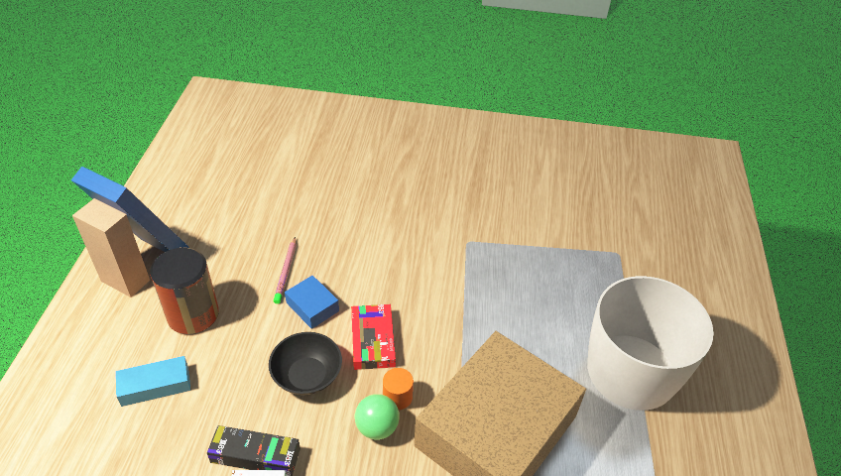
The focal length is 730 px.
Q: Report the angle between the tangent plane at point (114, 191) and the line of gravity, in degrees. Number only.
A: 69
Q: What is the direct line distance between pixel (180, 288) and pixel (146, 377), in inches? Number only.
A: 5
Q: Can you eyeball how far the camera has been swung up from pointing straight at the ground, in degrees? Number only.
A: 43
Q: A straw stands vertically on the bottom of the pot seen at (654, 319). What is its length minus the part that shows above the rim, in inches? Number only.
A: 5
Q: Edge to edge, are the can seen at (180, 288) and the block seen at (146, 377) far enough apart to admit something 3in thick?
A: nope
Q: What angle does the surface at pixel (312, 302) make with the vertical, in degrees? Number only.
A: 90
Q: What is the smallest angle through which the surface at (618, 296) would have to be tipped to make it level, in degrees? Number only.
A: 87
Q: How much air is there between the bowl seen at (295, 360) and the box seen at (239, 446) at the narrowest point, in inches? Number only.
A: 2
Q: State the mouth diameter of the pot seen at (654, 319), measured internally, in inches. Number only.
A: 6
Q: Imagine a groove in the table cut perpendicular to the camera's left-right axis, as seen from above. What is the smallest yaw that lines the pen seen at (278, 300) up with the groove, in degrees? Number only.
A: 3
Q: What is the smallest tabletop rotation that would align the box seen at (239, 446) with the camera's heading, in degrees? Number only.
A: 83
